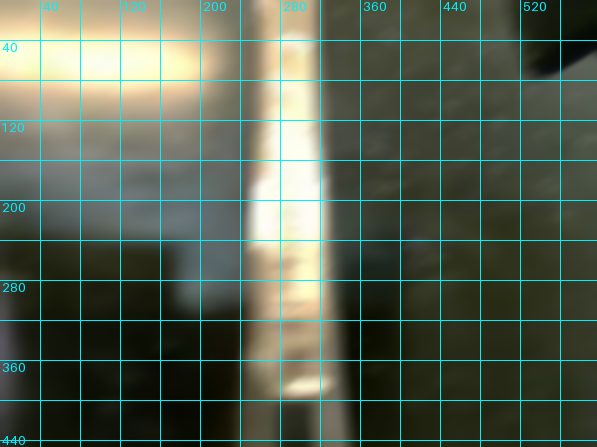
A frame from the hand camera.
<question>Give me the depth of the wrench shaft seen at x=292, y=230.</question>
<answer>Around 12.2 cm.</answer>
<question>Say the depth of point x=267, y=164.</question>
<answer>Roughly 12.9 cm.</answer>
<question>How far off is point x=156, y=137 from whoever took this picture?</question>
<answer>Point x=156, y=137 sits about 12.7 cm away.</answer>
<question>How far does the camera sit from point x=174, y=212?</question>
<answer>The depth is 11.9 cm.</answer>
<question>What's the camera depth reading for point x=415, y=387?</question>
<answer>Looks like 11.1 cm.</answer>
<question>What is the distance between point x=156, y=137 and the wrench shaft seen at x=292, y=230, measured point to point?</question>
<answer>About 3.4 cm apart.</answer>
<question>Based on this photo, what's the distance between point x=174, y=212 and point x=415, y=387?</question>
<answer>I'd say 5.4 cm.</answer>
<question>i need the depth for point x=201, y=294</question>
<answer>Estimated at 11.2 cm.</answer>
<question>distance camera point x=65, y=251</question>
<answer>About 11.1 cm.</answer>
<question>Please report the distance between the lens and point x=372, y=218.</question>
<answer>Its depth is about 12.7 cm.</answer>
